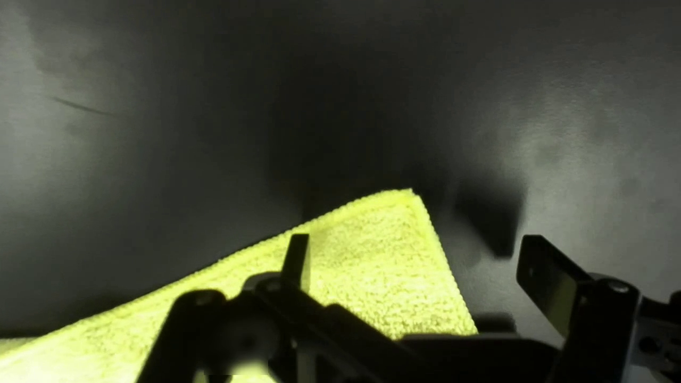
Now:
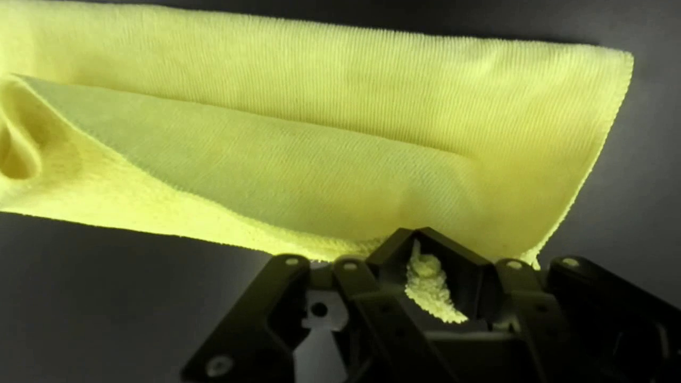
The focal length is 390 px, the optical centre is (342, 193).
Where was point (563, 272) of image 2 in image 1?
on the gripper
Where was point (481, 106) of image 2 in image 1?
out of view
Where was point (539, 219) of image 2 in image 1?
out of view
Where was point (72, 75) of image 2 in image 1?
out of view
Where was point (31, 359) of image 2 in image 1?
out of view
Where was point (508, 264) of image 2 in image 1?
moved
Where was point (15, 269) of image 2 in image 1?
out of view
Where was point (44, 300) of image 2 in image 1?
out of view
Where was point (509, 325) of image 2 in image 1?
on the gripper
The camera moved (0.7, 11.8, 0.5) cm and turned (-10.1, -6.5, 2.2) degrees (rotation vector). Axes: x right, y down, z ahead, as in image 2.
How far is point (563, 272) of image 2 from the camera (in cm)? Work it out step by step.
Same point in image 1: it moves with the camera, so can't triangulate
Depth: about 12.0 cm
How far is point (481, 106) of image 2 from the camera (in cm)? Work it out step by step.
Same point in image 1: out of view, so can't triangulate
Depth: about 18.4 cm
